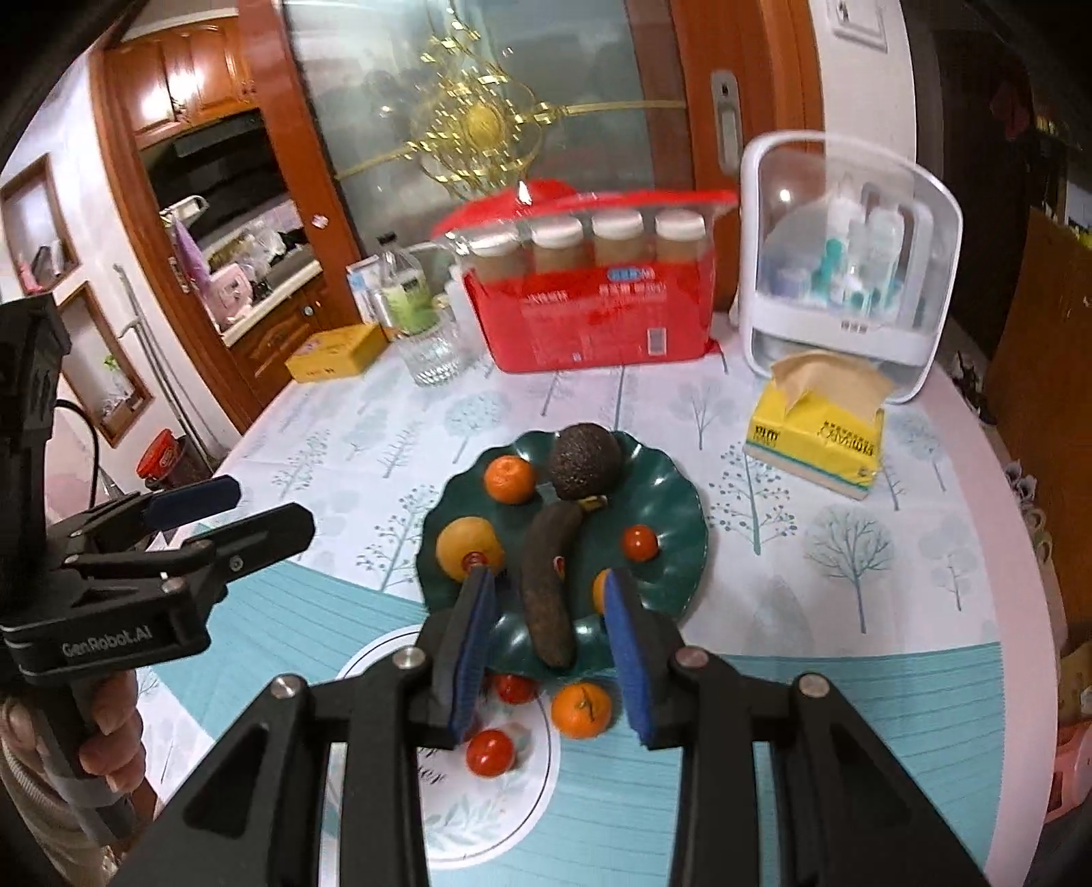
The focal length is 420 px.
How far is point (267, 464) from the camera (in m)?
0.529
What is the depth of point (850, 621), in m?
0.251
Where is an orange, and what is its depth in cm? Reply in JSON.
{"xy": [581, 706], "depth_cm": 23.2}
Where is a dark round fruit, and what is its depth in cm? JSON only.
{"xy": [585, 457], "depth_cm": 35.0}
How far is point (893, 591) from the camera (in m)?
0.253
